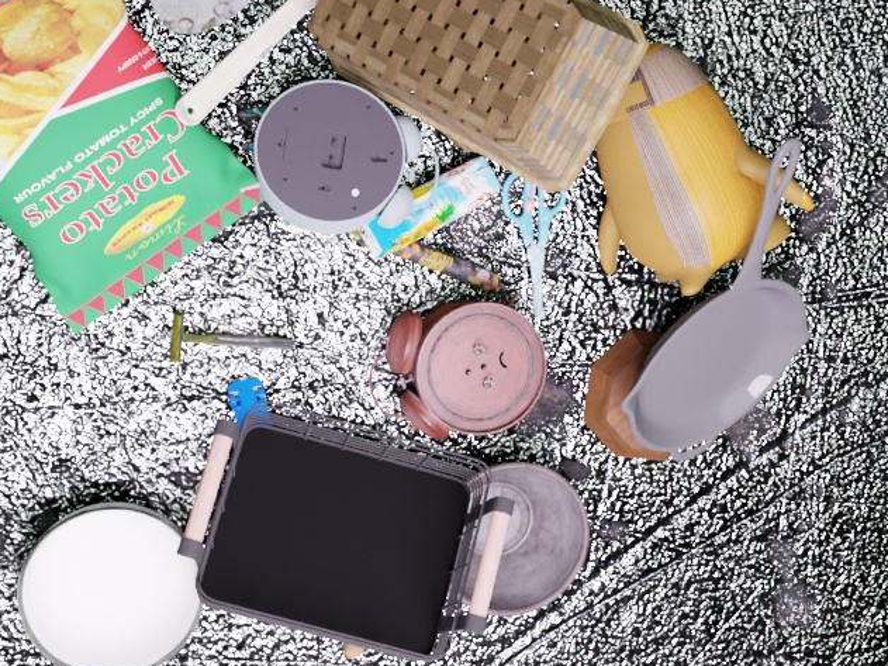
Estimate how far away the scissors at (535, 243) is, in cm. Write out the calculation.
Edge pixels: (565, 190), (537, 322)
Physical span across the view ≈ 12.3 cm
Apparent span = sqrt((565 - 537)^2 + (322 - 190)^2) = 135 px
Focal length ≈ 1290 px
Distance = focal length * physical span / apparent span = 1290 * 12.3 / 135 = 117.5 cm
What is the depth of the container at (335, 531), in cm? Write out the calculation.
Edge pixels: (196, 495), (472, 568)
Physical span across the view ≈ 23.1 cm
Apparent span = sqrt((472 - 196)^2 + (568 - 495)^2) = 285 px
Distance = focal length * physical span / apparent span = 1290 * 23.1 / 285 = 104.6 cm
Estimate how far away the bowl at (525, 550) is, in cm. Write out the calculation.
Edge pixels: (523, 462), (523, 615)
Physical span across the view ≈ 14.1 cm
Apparent span = 615 - 462 = 153 px
Distance = focal length * physical span / apparent span = 1290 * 14.1 / 153 = 118.9 cm
